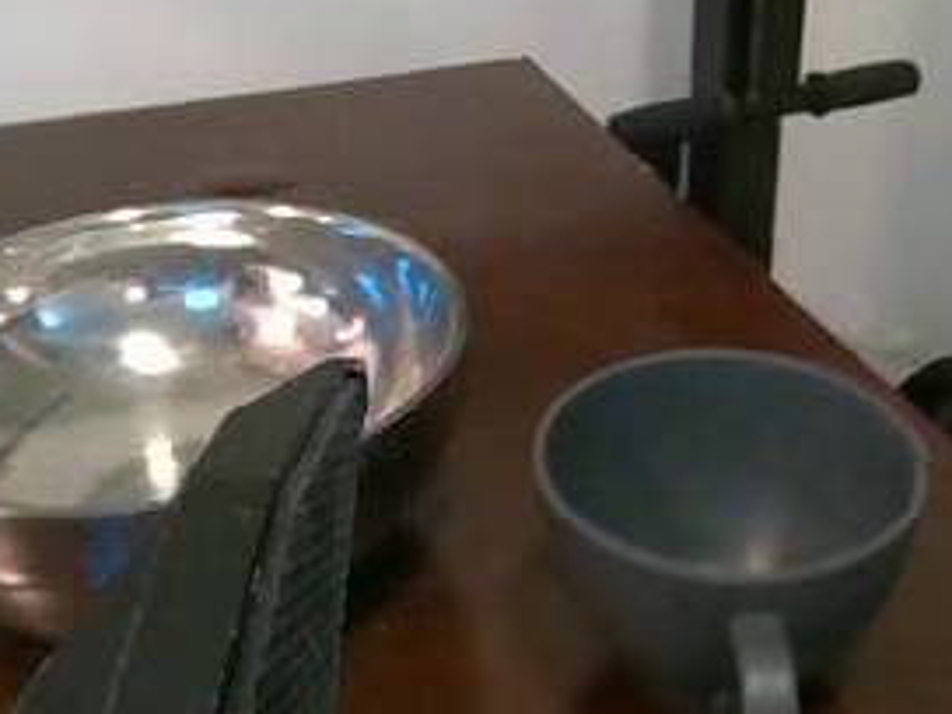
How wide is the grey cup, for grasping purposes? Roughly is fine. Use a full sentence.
Side to side, the width of the grey cup is about 0.09 metres.
